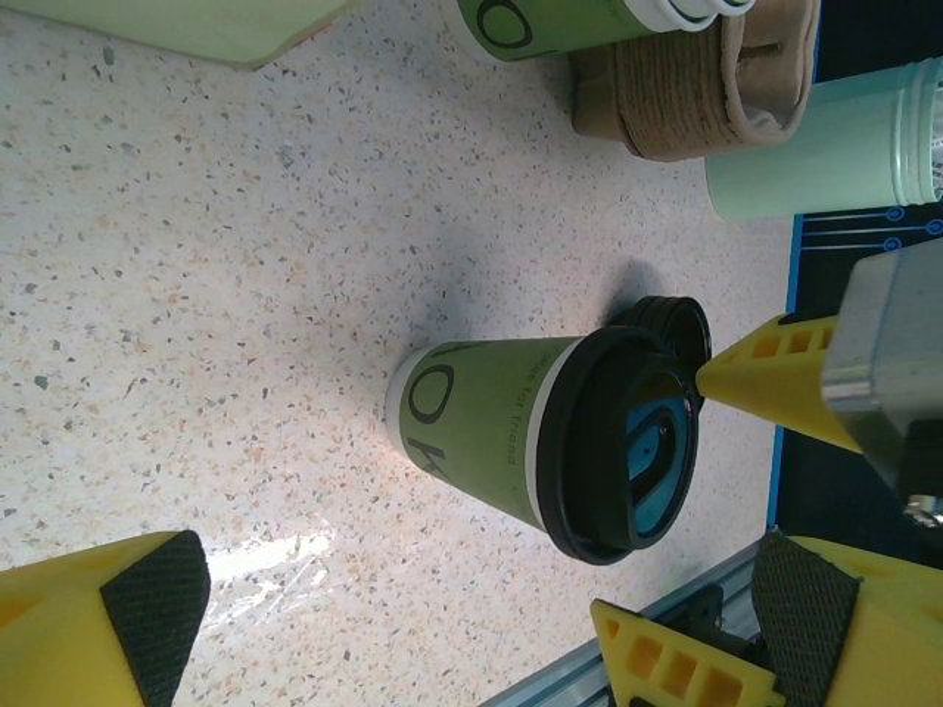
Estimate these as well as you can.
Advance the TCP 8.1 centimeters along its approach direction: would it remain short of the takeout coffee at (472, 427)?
Yes.
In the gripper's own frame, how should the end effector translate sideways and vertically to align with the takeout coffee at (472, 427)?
0.3 centimeters left, 5.4 centimeters down.
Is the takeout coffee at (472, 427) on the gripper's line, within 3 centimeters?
No.
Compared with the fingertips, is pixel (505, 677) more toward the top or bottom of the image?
Bottom.
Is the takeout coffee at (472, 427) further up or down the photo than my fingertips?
Up.
